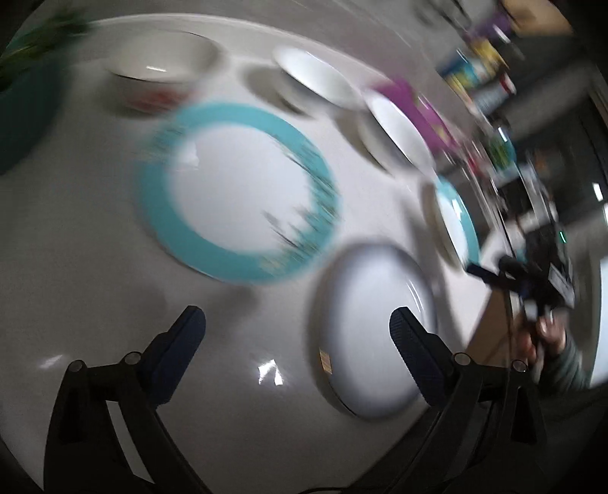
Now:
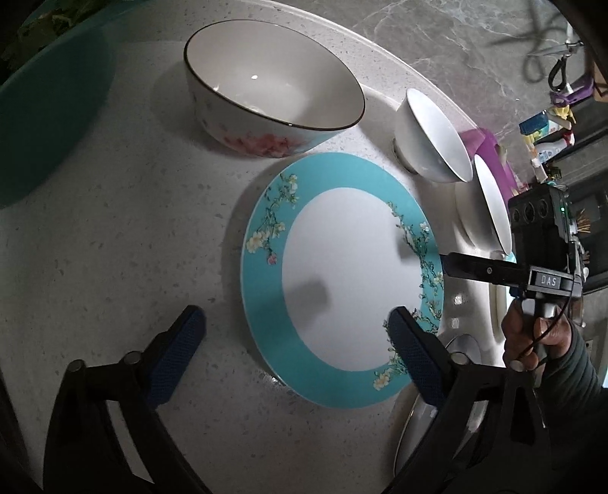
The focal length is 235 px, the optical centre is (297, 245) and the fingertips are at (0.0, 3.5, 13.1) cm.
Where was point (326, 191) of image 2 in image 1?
[211, 129]
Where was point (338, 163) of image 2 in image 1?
[219, 110]
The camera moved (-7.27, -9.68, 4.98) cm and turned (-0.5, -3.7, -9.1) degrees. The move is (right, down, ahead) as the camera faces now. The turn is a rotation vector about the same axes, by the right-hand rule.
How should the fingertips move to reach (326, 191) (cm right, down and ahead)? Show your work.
Match in image 1: (211, 129)
Lens distortion: too large to triangulate
Depth by eye ≈ 18.0 cm
Right of the camera ≈ 2.3 cm
Down from the camera ≈ -4.3 cm
From the fingertips = (right, down, depth) − fingertips = (2.3, -4.3, 18.0) − (0.0, 3.5, 13.1) = (2.3, -7.8, 4.9) cm
Is that point where the fingertips would close? no
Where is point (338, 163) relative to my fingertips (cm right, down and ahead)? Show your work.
Match in image 1: (219, 110)
Lens distortion: too large to triangulate
Depth by eye ≈ 18.4 cm
Right of the camera ≈ 3.4 cm
Down from the camera ≈ -6.8 cm
From the fingertips = (right, down, depth) − fingertips = (3.4, -6.8, 18.4) − (0.0, 3.5, 13.1) = (3.4, -10.3, 5.3) cm
Is that point where the fingertips would close? no
